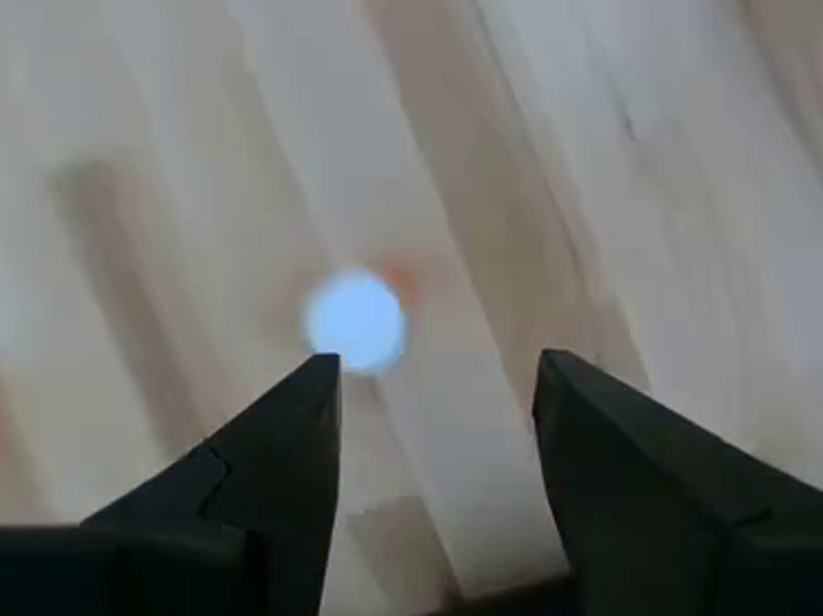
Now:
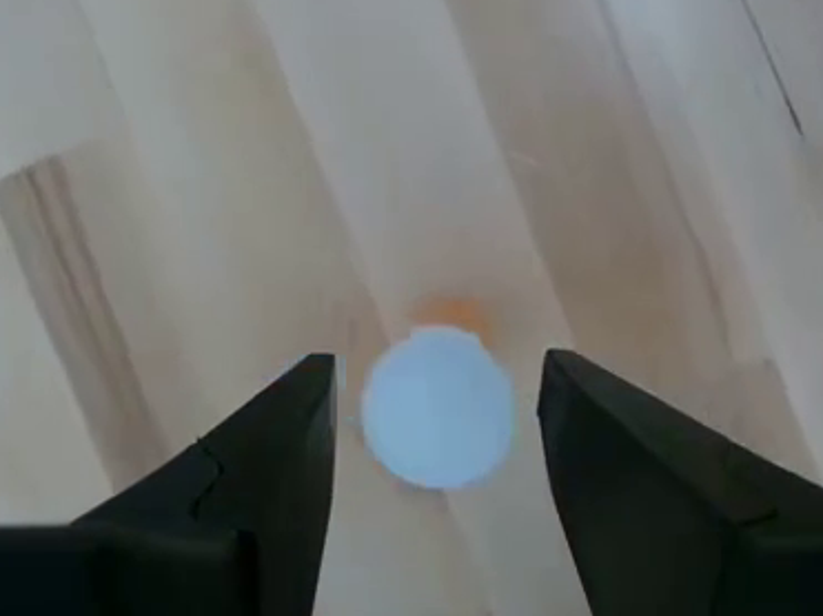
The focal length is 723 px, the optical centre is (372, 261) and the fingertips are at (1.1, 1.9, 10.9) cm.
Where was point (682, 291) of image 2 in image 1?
[552, 253]
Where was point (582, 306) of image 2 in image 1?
[481, 263]
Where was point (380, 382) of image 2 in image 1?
[331, 309]
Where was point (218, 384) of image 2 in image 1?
[221, 331]
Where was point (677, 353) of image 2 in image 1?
[549, 297]
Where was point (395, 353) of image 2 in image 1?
[345, 293]
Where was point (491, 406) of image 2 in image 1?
[391, 319]
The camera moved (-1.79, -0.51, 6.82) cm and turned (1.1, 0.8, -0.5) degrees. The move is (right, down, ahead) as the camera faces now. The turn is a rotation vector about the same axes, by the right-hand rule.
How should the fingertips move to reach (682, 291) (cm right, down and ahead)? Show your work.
Match in image 1: (552, 253)
Lens distortion: small
With the camera's turn undone = (552, 253) rotated by (-1.1, -0.8, 0.5) degrees = (541, 268)
Shift in x = 541 − 682 = -141 px
Pixels from centre = 541 − 372 = 169 px
Depth = (focal length × move right − pixels from centre × move ahead) ÷ shift = (723 × (-1.79) − 169 × 6.82) ÷ (-141) = (-1294.17 − 1152.58) ÷ (-141) = -2446.75 ÷ (-141) = 17.4 cm
Right of the camera = (x − centre x) × depth ÷ focal length = (682 − 372) × 17.4 ÷ 723 = 7.5 cm
Down from the camera = (y − centre y) × depth ÷ focal length = (291 − 261) × 17.4 ÷ 723 = 0.7 cm
From the fingertips = (right, down, depth) − fingertips = (7.5, 0.7, 17.4) − (1.1, 1.9, 10.9) = (6.4, -1.2, 6.5) cm
Between the fingers? no
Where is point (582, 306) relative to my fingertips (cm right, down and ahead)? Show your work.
Match in image 1: (481, 263)
Lens distortion: small
With the camera's turn undone = (481, 263) rotated by (-1.1, -0.8, 0.5) degrees = (471, 278)
Shift in x = 471 − 582 = -111 px
Pixels from centre = 471 − 372 = 99 px
Depth = (focal length × move right − pixels from centre × move ahead) ÷ shift = (723 × (-1.79) − 99 × 6.82) ÷ (-111) = (-1294.17 − 675.18) ÷ (-111) = -1969.35 ÷ (-111) = 17.7 cm
Right of the camera = (x − centre x) × depth ÷ focal length = (582 − 372) × 17.7 ÷ 723 = 5.1 cm
Down from the camera = (y − centre y) × depth ÷ focal length = (306 − 261) × 17.7 ÷ 723 = 1.1 cm
From the fingertips = (right, down, depth) − fingertips = (5.1, 1.1, 17.7) − (1.1, 1.9, 10.9) = (4.0, -0.8, 6.8) cm
Between the fingers? no
